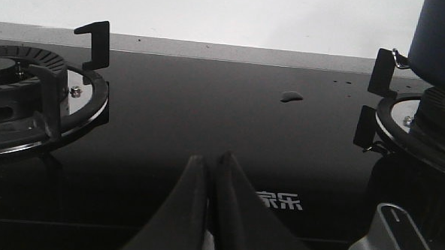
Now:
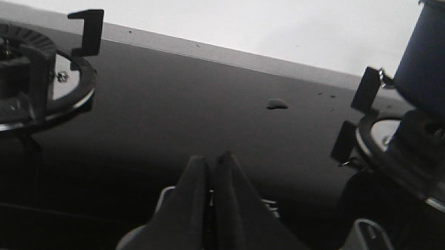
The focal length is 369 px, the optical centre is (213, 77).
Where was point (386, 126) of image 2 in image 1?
[406, 106]
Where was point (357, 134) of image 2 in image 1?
[377, 118]
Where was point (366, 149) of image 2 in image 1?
[388, 132]
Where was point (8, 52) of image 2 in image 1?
[21, 74]
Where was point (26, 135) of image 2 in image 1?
[45, 153]
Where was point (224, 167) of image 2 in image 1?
on the gripper
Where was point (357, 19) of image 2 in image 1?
[365, 1]
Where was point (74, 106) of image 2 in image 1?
[90, 119]
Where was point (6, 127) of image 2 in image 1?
[25, 147]
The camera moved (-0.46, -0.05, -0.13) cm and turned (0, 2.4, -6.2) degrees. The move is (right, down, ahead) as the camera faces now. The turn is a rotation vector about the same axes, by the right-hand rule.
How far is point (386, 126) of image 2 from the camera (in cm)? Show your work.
In image 1: (406, 106)
Lens distortion: small
With the camera's turn undone = (406, 106) rotated by (0, -2.4, 6.2) degrees = (383, 125)
Parallax in x = 383 − 386 = -3 px, too small to triangulate
Depth ≈ 39.0 cm
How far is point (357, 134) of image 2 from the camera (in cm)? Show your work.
In image 1: (377, 118)
Lens distortion: small
With the camera's turn undone = (377, 118) rotated by (0, -2.4, 6.2) degrees = (354, 134)
Parallax in x = 354 − 357 = -3 px, too small to triangulate
Depth ≈ 36.9 cm
